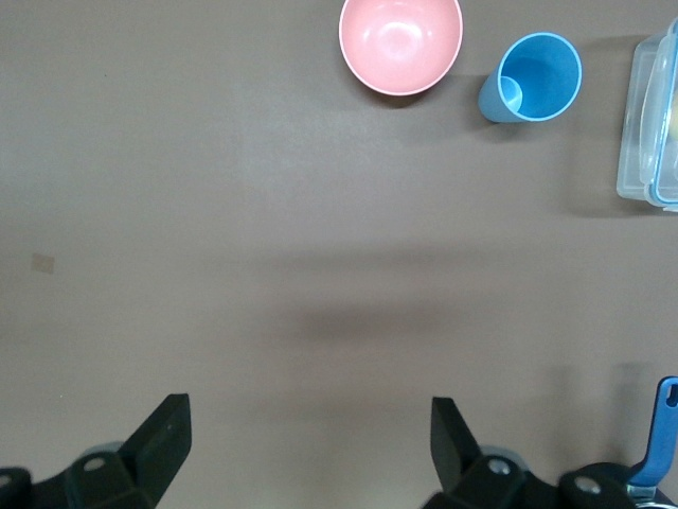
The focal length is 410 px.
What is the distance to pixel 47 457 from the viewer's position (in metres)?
0.599

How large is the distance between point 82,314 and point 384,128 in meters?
0.478

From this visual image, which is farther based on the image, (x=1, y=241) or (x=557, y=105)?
(x=1, y=241)

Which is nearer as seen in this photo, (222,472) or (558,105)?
(558,105)

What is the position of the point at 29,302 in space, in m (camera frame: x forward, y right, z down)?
(0.558, -0.430, 0.064)

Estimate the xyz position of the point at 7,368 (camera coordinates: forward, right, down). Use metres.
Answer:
(0.576, -0.473, 0.159)

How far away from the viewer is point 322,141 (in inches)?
20.37

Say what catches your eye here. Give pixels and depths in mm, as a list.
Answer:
- pink bowl [400,46]: 487 mm

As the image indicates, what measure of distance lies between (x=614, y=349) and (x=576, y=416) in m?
0.109

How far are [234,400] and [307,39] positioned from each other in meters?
0.488

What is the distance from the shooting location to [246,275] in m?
0.548

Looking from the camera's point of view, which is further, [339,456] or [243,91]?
[339,456]

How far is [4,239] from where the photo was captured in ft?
1.782

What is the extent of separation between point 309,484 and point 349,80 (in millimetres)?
565

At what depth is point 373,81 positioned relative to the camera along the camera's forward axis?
476mm

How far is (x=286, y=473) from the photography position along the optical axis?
59.9 cm

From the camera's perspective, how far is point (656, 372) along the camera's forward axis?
0.565m

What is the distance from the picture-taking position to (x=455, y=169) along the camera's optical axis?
52.1 centimetres
